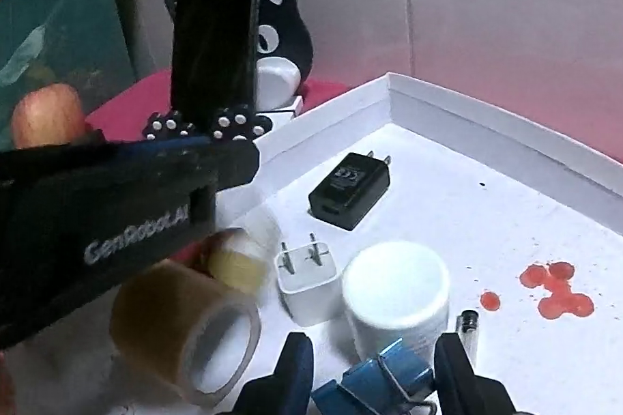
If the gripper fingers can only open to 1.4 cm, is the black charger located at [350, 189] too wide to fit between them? Yep
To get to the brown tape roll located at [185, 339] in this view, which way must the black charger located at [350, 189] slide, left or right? Left
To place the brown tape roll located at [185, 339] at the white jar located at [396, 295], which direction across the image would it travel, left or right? Right
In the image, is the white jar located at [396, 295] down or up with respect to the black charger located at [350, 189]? Down
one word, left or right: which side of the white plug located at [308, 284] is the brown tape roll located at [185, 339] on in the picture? Left
